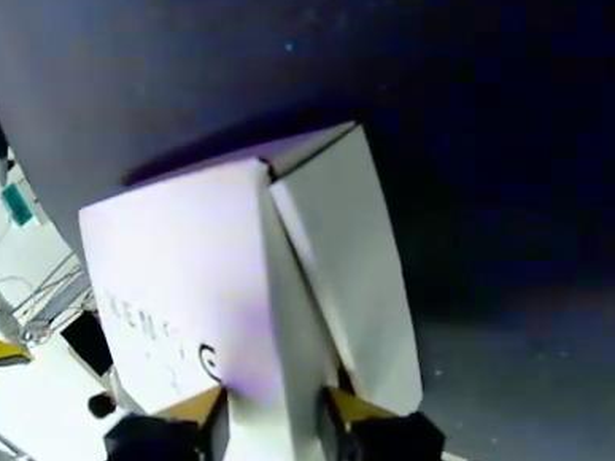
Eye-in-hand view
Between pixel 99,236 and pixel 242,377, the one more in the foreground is pixel 242,377.
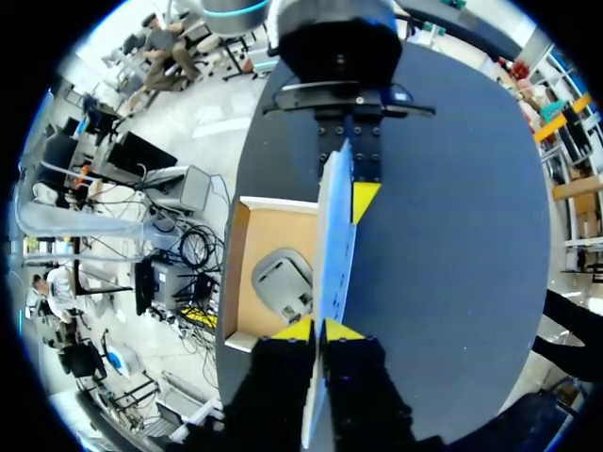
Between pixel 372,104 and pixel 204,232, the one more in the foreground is pixel 372,104.
